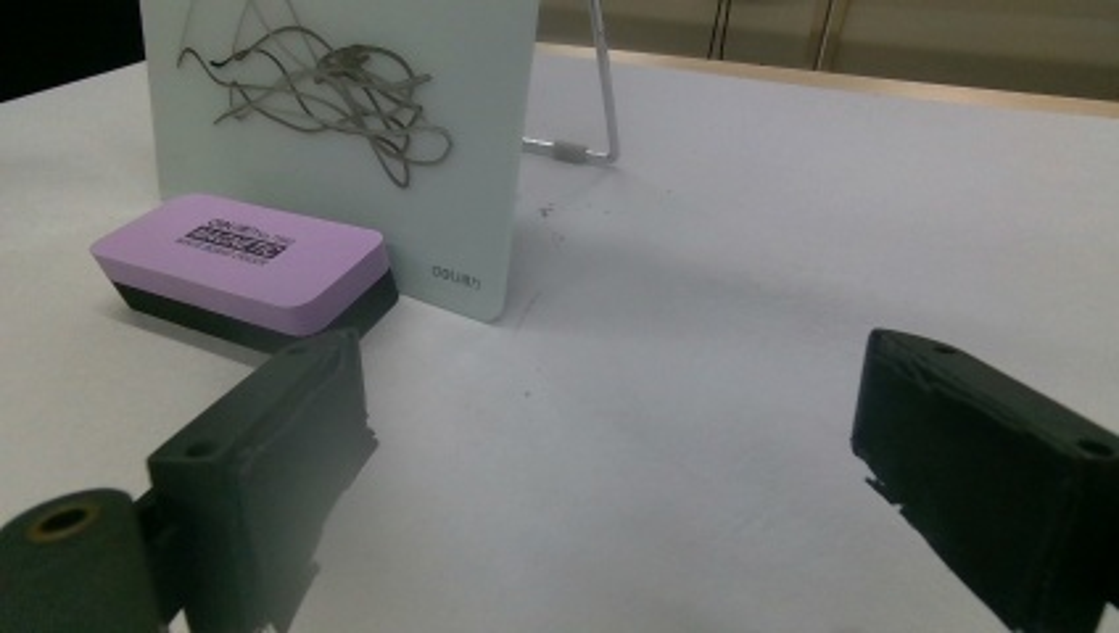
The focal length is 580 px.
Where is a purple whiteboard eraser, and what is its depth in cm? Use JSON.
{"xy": [262, 275], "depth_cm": 19.5}
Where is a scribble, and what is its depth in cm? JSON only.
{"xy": [339, 88], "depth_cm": 21.8}
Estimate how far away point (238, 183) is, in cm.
26.0
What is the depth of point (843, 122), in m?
0.337
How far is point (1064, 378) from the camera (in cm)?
17.9
